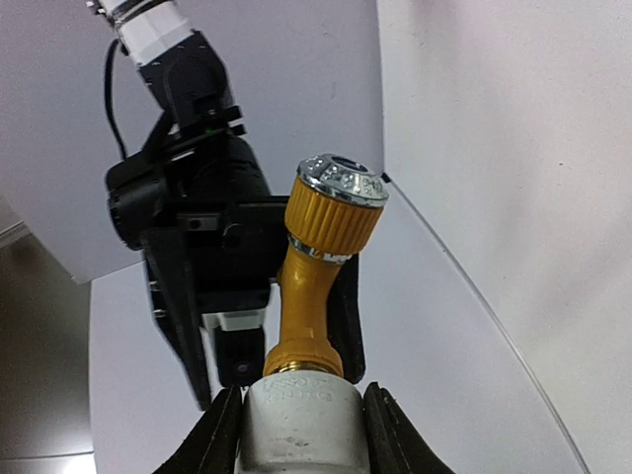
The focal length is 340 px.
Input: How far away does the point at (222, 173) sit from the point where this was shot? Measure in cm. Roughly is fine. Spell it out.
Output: twenty-one centimetres
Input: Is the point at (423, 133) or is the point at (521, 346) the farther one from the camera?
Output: the point at (423, 133)
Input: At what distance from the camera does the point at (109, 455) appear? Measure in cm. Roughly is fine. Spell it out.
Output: fifty-two centimetres
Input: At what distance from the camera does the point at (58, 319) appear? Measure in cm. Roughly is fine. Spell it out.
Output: eighty centimetres
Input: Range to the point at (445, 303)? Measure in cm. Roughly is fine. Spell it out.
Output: sixty-six centimetres
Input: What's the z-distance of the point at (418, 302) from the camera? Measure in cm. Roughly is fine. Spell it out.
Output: sixty-seven centimetres
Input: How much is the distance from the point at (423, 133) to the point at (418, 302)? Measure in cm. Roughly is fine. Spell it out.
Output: thirty-five centimetres
